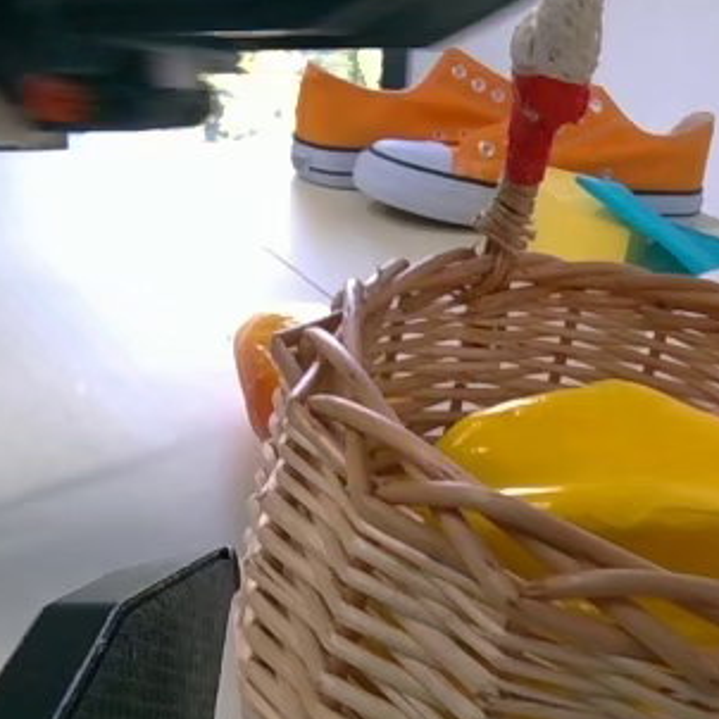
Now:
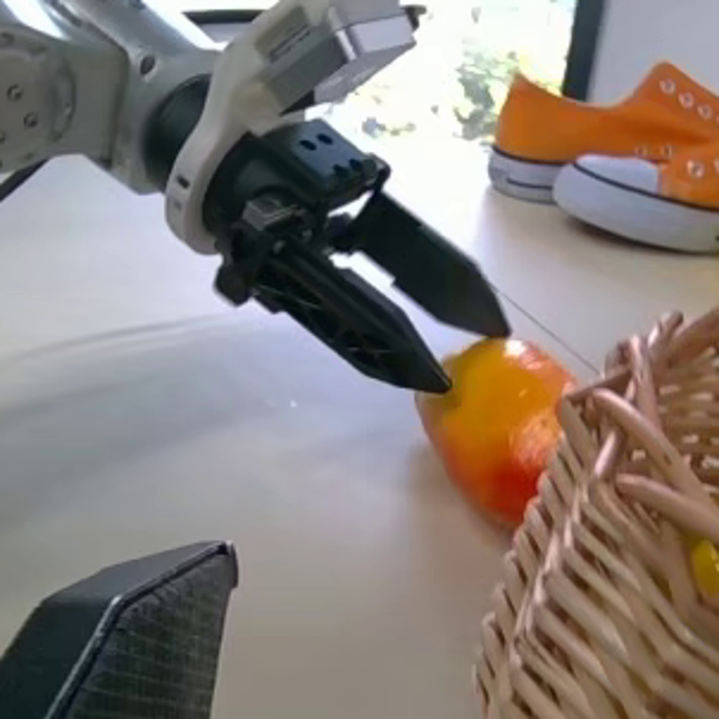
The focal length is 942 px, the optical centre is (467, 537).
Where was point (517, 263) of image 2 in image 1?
[321, 246]
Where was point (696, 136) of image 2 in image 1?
[488, 119]
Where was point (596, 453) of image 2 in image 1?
[298, 381]
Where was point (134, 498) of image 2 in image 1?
out of view
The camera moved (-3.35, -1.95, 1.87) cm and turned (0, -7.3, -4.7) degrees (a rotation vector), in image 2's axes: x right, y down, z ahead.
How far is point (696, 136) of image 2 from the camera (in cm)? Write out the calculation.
Match in image 1: (488, 119)
Lens distortion: small
With the camera's turn undone = (488, 119) rotated by (0, 7.3, 4.7) degrees = (644, 122)
Disparity in x = 644 - 696 = -52 px
Pixels from centre = 644 - 467 = 177 px
Depth = (focal length × move right - pixels from centre × move ahead) / disparity = (942 × (-3.35) - 177 × 1.87) / (-52) = (-3155.7 - 330.99) / (-52) = -3486.69 / (-52) = 67.1 cm
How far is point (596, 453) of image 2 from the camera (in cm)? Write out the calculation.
Match in image 1: (298, 381)
Lens distortion: small
With the camera's turn undone = (298, 381) rotated by (0, 7.3, 4.7) degrees = (433, 375)
Disparity in x = 433 - 596 = -163 px
Pixels from centre = 433 - 467 = -34 px
Depth = (focal length × move right - pixels from centre × move ahead) / disparity = (942 × (-3.35) - (-34) × 1.87) / (-163) = (-3155.7 - (-63.58)) / (-163) = -3092.12 / (-163) = 19.0 cm
